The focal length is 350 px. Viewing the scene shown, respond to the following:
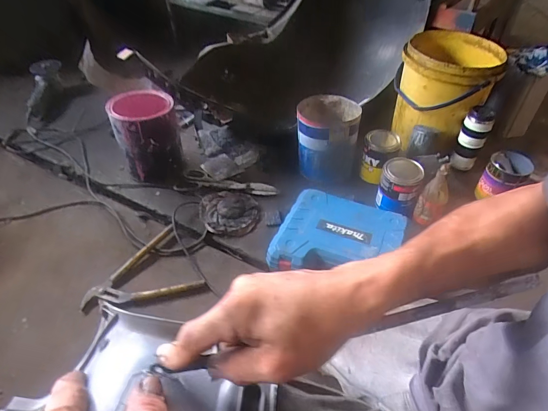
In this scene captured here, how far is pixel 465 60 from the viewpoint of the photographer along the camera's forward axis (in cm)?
96.8

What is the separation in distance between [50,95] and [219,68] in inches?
23.80

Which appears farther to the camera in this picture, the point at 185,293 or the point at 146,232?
the point at 146,232

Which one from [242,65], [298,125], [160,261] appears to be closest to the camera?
[160,261]

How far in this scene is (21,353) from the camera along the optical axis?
0.675 metres

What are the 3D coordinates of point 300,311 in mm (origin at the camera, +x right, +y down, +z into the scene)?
(17, 65, 212)

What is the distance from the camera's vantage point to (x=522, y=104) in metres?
1.014

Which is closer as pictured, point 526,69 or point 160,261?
point 160,261

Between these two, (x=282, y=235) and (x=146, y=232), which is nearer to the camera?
(x=282, y=235)

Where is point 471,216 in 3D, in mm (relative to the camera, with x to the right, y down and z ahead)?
(167, 9, 281)

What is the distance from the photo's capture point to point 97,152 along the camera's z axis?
3.969ft

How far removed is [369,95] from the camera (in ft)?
3.870

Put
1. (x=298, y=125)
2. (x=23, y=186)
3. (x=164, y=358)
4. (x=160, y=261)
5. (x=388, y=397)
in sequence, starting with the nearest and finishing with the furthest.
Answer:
(x=164, y=358) < (x=388, y=397) < (x=160, y=261) < (x=298, y=125) < (x=23, y=186)

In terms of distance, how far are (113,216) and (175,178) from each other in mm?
189

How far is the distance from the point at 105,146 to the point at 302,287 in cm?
118.3

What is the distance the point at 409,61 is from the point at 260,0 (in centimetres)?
69.3

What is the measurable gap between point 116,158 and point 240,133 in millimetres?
479

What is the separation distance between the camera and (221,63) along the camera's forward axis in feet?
3.713

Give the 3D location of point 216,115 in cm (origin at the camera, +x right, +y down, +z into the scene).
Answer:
(-15.3, -24.4, 96.6)

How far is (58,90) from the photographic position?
1.285 meters

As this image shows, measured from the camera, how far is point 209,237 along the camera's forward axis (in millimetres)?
853

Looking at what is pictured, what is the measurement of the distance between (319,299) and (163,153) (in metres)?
0.828

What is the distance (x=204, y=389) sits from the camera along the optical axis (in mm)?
251
